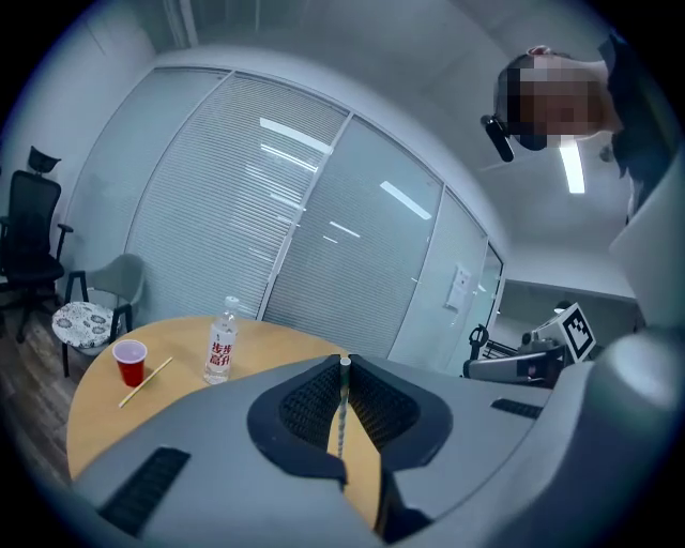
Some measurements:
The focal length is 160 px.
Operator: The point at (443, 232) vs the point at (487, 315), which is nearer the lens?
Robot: the point at (443, 232)
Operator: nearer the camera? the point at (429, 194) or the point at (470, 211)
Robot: the point at (429, 194)
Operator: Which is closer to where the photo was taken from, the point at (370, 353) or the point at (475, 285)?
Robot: the point at (370, 353)
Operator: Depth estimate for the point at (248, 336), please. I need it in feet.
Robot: 1.9 feet
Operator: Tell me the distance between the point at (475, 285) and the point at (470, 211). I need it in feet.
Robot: 2.9 feet
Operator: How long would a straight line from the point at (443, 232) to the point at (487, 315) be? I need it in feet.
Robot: 5.5 feet
